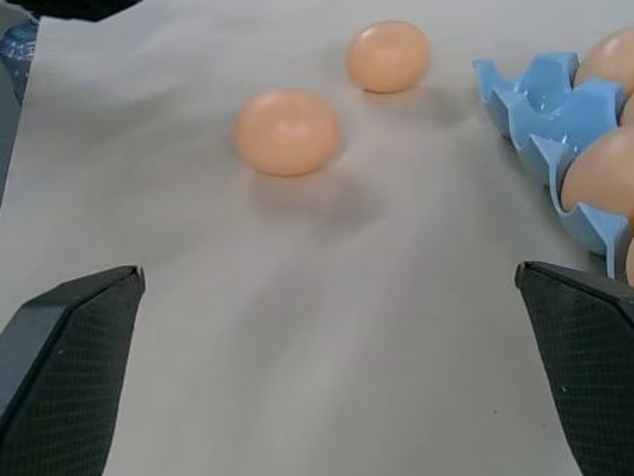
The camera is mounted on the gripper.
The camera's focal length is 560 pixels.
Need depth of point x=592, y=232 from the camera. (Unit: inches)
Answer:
Approximately 8.2 inches.
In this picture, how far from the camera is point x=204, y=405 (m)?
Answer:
Roughly 0.182 metres.
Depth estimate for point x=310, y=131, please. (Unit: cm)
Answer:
It's roughly 25.6 centimetres from the lens.
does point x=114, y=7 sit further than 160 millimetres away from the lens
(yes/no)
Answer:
yes
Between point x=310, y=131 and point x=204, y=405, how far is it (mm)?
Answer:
About 132 millimetres apart.
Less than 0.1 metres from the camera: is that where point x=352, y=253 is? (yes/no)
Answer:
no
